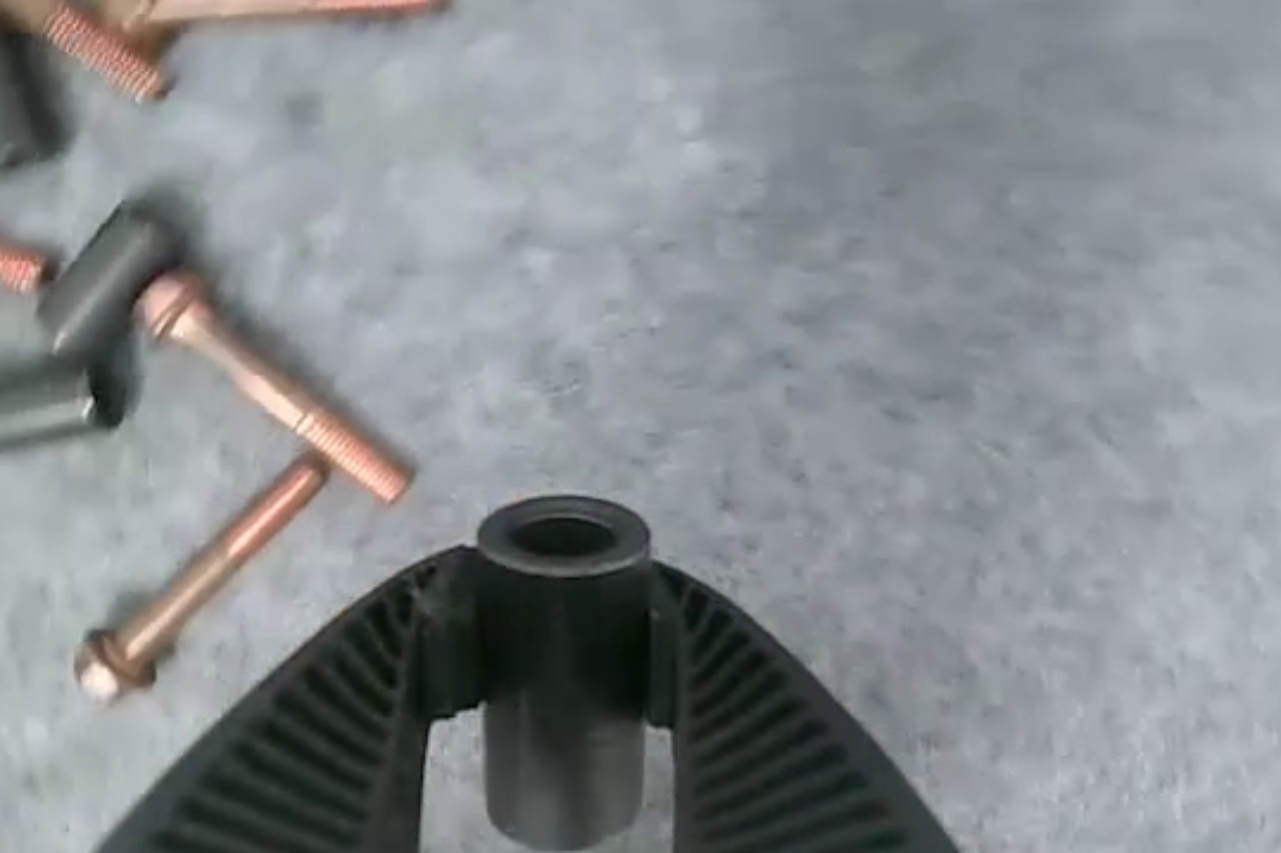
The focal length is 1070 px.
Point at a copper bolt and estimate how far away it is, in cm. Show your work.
Location: (177, 312)
Edges: (153, 286), (385, 501)
Size in the image = √((385 − 153)² + (501 − 286)²) = 316 px
Physical size ≈ 7.3 cm
Depth = focal length × physical size / size in the image = 1070 × 7.3 / 316 = 24.7 cm
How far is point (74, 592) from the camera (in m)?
0.272
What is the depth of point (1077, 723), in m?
0.277
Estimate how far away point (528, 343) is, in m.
0.264
